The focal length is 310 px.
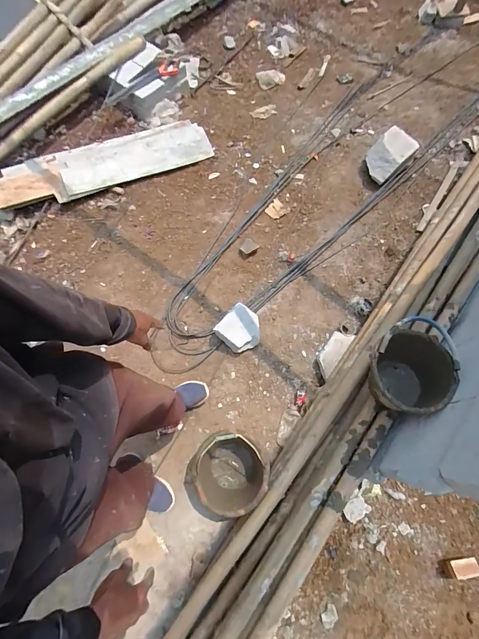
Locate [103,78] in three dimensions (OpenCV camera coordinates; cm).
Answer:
(-80.6, -142.0, 189.9)

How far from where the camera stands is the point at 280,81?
208.5 cm

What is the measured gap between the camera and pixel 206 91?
205.1cm

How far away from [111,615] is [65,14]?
9.062ft

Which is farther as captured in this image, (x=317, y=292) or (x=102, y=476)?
(x=317, y=292)

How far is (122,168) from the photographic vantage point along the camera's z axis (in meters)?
1.767

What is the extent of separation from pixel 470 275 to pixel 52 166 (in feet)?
7.067

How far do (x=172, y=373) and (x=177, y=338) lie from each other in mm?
169

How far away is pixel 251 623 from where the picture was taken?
0.878 m

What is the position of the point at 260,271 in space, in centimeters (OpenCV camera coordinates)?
(11.0, -24.8, 163.7)

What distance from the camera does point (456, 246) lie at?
1407 millimetres

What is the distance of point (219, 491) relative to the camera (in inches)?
48.36

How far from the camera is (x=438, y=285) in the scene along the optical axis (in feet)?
4.364

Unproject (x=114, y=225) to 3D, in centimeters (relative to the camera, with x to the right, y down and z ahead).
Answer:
(-68.8, -51.4, 173.8)

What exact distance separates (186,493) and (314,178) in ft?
5.836

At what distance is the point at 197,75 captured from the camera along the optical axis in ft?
6.956

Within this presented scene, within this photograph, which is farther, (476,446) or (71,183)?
(71,183)

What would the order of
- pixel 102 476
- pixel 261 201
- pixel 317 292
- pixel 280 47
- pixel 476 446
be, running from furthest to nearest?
1. pixel 280 47
2. pixel 261 201
3. pixel 317 292
4. pixel 476 446
5. pixel 102 476

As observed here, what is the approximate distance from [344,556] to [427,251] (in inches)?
54.47

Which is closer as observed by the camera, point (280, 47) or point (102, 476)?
point (102, 476)

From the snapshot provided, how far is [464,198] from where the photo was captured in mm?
1620

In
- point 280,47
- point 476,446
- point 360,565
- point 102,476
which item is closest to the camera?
point 102,476

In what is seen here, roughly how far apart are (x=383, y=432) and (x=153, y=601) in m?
1.046
